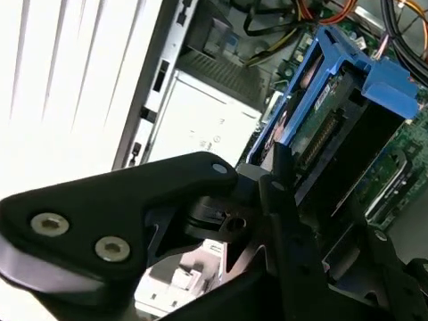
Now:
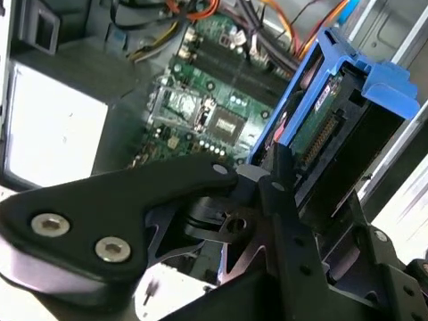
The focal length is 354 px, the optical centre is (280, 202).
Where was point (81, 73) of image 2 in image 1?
[224, 79]
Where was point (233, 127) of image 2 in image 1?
hidden
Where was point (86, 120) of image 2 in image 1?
[234, 126]
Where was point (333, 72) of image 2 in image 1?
moved
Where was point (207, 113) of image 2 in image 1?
hidden
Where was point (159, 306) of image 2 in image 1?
hidden
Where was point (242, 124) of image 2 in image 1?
hidden
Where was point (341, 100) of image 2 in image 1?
moved
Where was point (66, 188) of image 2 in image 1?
on the gripper
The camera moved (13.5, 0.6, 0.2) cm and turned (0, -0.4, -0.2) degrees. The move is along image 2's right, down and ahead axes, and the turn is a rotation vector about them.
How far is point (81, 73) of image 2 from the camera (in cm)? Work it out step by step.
Same point in image 1: (224, 79)
Lens distortion: small
Without the rotation = (224, 79) rotated by (0, 0.4, 0.2) degrees = (227, 79)
Parallax in x = 227 - 81 = 146 px
Pixels from centre = 227 - 280 = -53 px
Depth = (focal length × move right - pixels from centre × move ahead) / parallax = (354 × 13.5 - (-53) × 0.2) / 146 = (4779 - (-10.6)) / 146 = 4789.6 / 146 = 32.8 cm
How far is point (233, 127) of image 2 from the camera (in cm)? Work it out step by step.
Same point in image 1: hidden, so can't triangulate
Estimated depth ≈ 45.3 cm
